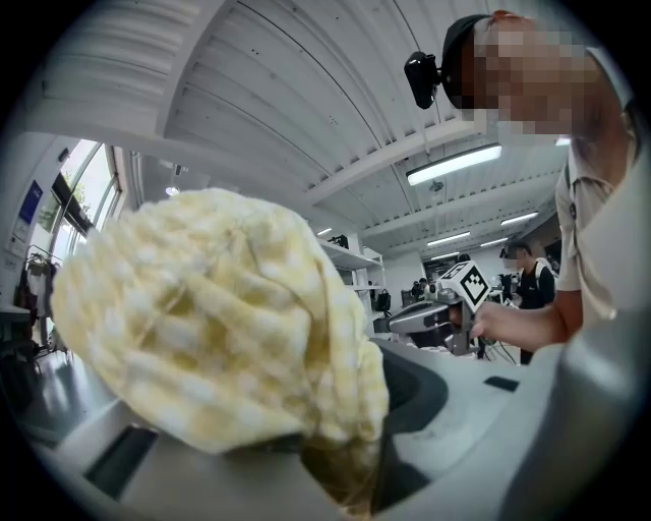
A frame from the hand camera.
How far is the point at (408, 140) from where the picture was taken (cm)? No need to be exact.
132 cm.

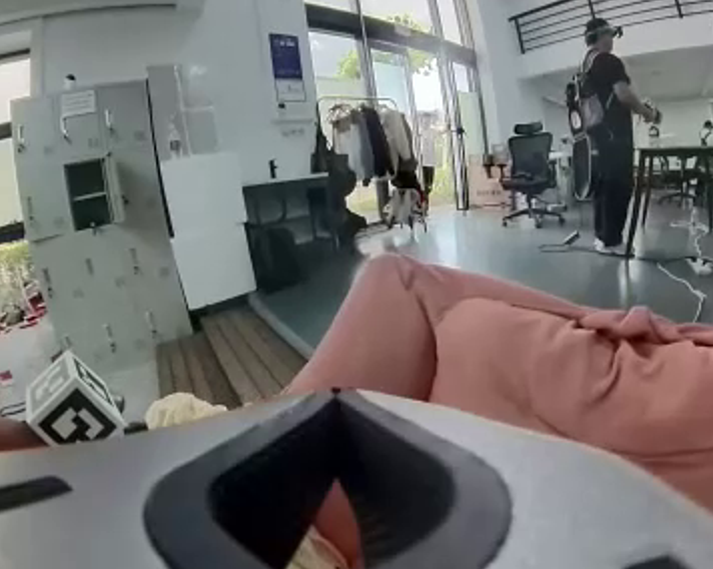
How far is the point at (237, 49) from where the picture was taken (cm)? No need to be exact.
206 cm.

